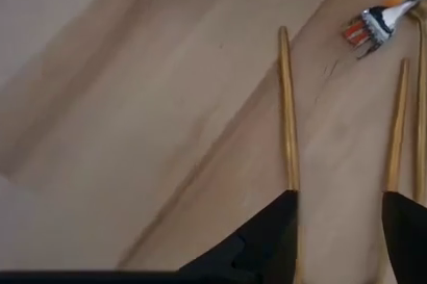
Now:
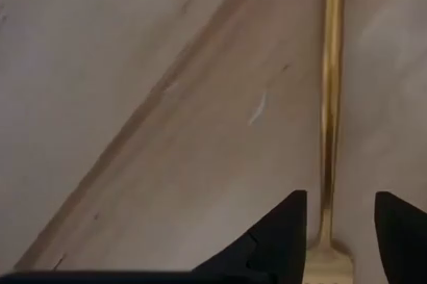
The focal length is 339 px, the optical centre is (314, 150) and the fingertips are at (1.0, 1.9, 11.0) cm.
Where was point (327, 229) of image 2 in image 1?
[300, 277]
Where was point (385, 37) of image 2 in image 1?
[320, 150]
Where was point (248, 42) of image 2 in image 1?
[237, 157]
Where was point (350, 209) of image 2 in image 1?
[313, 261]
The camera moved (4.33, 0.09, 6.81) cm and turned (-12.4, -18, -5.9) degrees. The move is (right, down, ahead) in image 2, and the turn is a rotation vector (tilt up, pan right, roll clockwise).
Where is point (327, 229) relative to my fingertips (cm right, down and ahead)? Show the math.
Match in image 1: (300, 277)
Lens distortion: small
Without the rotation = (300, 277) rotated by (12.4, 18, 5.9) degrees = (398, 204)
Disparity in x = 398 - 327 = 71 px
Pixels from centre = 398 - 314 = 84 px
Depth = (focal length · move right - pixels from centre · move ahead) / disparity = (339 · 4.33 - 84 · 6.81) / 71 = (1467.87 - 572.04) / 71 = 895.83 / 71 = 12.6 cm
Right of the camera = (x - centre x) · depth / focal length = (327 - 314) · 12.6 / 339 = 0.5 cm
Down from the camera = (y - centre y) · depth / focal length = (229 - 150) · 12.6 / 339 = 2.9 cm
From the fingertips = (right, down, depth) - fingertips = (0.5, 2.9, 12.6) - (1.0, 1.9, 11.0) = (-0.5, 1.0, 1.6) cm
Would the fingertips close on that exact spot? maybe
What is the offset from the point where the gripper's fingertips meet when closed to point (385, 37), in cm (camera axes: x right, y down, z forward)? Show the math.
Match in image 1: (320, 150)
Lens distortion: small
Without the rotation = (320, 150) rotated by (12.4, 18, 5.9) degrees = (437, 79)
Disparity in x = 437 - 385 = 52 px
Pixels from centre = 437 - 314 = 123 px
Depth = (focal length · move right - pixels from centre · move ahead) / disparity = (339 · 4.33 - 123 · 6.81) / 52 = (1467.87 - 837.63) / 52 = 630.24 / 52 = 12.1 cm
Right of the camera = (x - centre x) · depth / focal length = (385 - 314) · 12.1 / 339 = 2.5 cm
Down from the camera = (y - centre y) · depth / focal length = (37 - 150) · 12.1 / 339 = -4.0 cm
From the fingertips = (right, down, depth) - fingertips = (2.5, -4.0, 12.1) - (1.0, 1.9, 11.0) = (1.5, -5.9, 1.1) cm
Would the fingertips close on that exact spot? no
